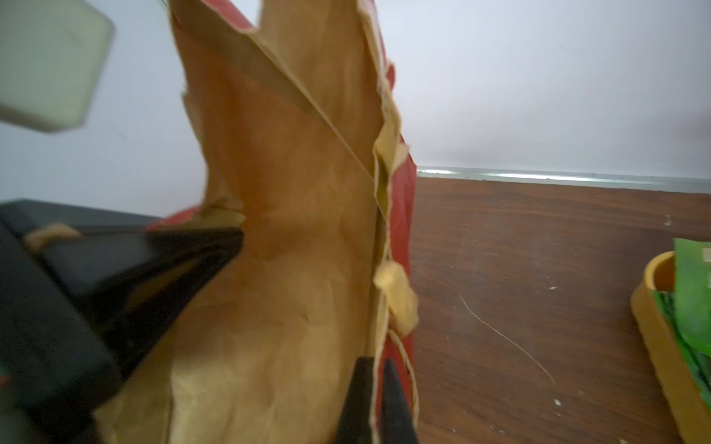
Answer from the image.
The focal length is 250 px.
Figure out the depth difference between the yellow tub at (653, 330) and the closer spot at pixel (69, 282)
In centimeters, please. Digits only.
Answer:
19.5
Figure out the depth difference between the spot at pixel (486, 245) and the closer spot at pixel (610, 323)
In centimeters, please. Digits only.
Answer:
10.7
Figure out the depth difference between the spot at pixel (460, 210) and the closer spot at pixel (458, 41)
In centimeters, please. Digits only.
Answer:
11.4
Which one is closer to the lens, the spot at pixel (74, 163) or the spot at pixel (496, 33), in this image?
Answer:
spot at pixel (496, 33)
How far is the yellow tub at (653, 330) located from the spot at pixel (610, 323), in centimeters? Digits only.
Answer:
4.9
